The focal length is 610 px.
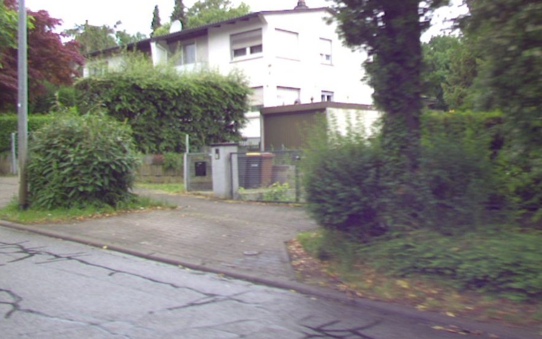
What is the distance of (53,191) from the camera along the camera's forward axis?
11744mm

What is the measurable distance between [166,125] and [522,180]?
1324 cm

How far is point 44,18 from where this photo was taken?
82.1 ft

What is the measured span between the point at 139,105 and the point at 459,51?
1209 cm

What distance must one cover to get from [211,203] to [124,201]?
192cm

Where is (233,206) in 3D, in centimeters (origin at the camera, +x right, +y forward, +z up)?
(-78, 1293, -73)

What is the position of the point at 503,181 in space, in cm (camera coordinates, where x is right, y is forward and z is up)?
(262, 673, -14)

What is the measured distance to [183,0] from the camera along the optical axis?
56275mm

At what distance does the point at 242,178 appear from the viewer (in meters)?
13.5

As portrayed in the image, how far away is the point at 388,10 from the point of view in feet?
22.5

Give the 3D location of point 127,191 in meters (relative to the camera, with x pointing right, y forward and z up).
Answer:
(-2.86, 12.52, -0.40)

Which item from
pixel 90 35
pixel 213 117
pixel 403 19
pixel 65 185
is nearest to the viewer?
pixel 403 19

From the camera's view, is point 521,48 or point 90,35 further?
point 90,35

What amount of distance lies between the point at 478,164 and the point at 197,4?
6803 centimetres

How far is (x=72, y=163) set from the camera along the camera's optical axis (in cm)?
1174

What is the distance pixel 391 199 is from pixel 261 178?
8982 millimetres

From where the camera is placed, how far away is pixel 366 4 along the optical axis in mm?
6701

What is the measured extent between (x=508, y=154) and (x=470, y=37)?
5.34 feet

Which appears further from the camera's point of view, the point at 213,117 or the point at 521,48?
the point at 213,117

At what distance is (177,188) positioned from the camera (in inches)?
673

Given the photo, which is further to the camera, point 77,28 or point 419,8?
point 77,28

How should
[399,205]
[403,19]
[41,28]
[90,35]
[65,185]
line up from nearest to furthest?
[403,19] < [399,205] < [65,185] < [41,28] < [90,35]

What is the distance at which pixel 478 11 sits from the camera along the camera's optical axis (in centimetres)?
599
